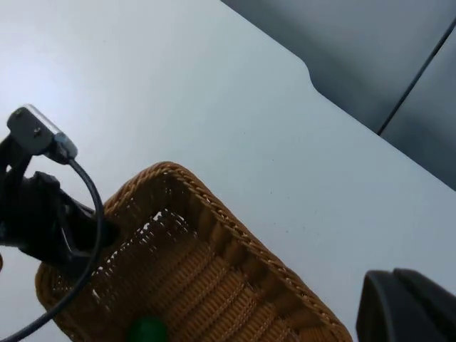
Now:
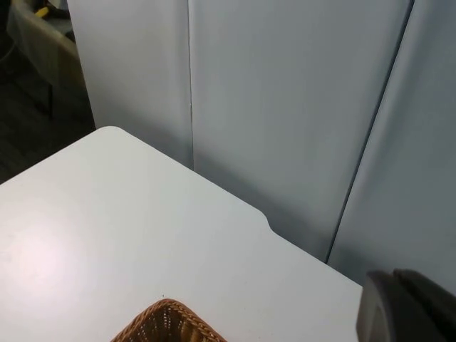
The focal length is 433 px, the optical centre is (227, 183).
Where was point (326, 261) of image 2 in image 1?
[380, 132]
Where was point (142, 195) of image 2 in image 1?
[139, 27]
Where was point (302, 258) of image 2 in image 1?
[352, 129]
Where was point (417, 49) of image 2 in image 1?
out of view
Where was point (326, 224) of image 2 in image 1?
[393, 83]
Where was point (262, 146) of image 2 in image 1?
out of view
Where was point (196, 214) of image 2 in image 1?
[212, 59]
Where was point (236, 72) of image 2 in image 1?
out of view
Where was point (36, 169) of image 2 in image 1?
out of view
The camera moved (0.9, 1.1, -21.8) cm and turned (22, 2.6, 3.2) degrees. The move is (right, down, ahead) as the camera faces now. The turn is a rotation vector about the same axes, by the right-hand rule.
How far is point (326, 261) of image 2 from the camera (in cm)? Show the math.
In image 1: (380, 132)
Lens distortion: small
With the camera's turn undone = (380, 132) rotated by (-22, -2.6, -3.2) degrees = (363, 293)
Parallax in x = 363 - 326 = 37 px
Pixels from centre = 363 - 227 = 136 px
Depth = (focal length * move right - pixels from centre * move ahead) / parallax = (433 * 0.9 - 136 * (-21.8)) / 37 = (389.7 - (-2964.8)) / 37 = 3354.5 / 37 = 90.7 cm
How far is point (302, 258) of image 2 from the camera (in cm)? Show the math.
In image 1: (352, 129)
Lens distortion: small
With the camera's turn undone = (352, 129) rotated by (-22, -2.6, -3.2) degrees = (335, 291)
Parallax in x = 335 - 302 = 33 px
Pixels from centre = 335 - 227 = 108 px
Depth = (focal length * move right - pixels from centre * move ahead) / parallax = (433 * 0.9 - 108 * (-21.8)) / 33 = (389.7 - (-2354.4)) / 33 = 2744.1 / 33 = 83.2 cm
